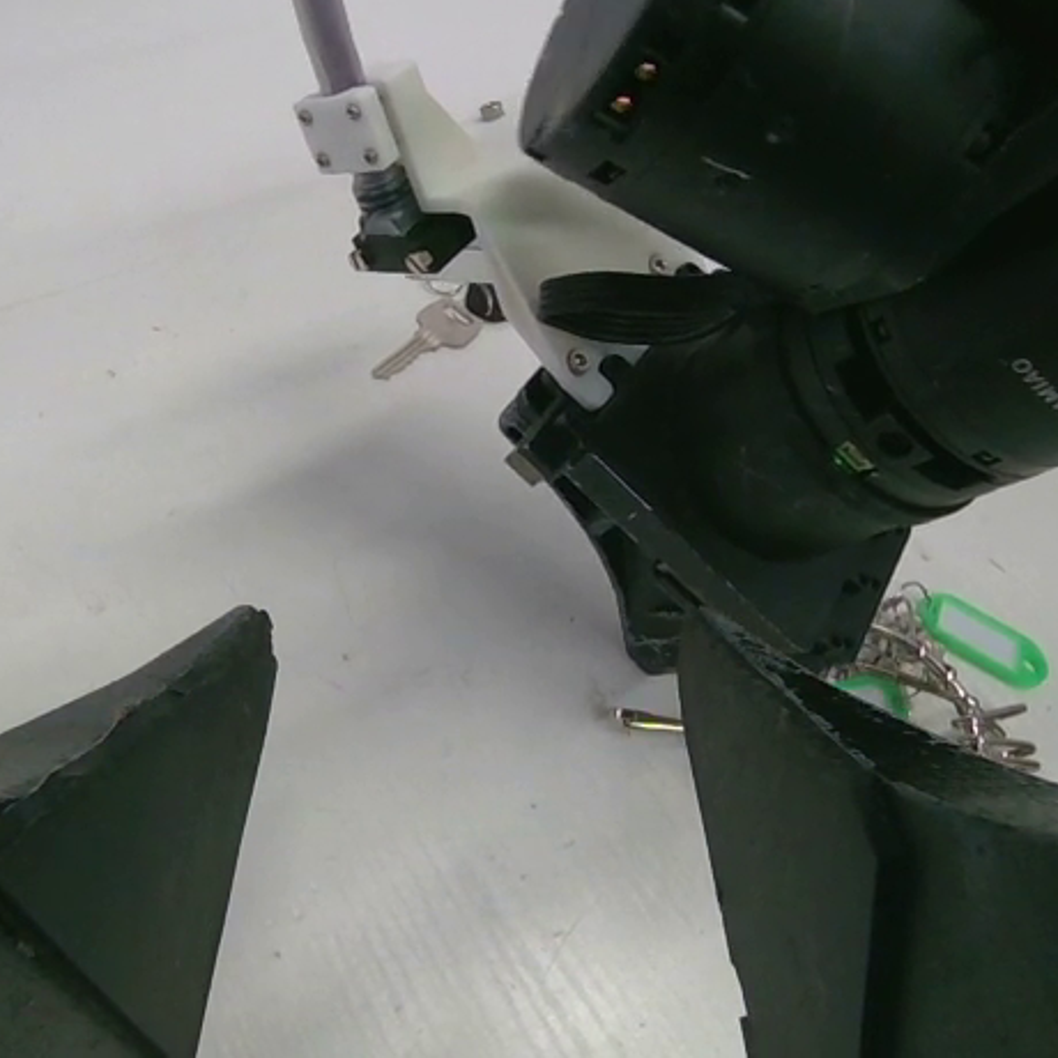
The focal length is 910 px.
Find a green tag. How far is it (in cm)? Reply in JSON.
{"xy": [967, 631], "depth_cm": 32.8}
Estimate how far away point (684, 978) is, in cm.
25.3
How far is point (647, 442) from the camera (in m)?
0.195
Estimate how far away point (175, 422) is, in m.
0.331
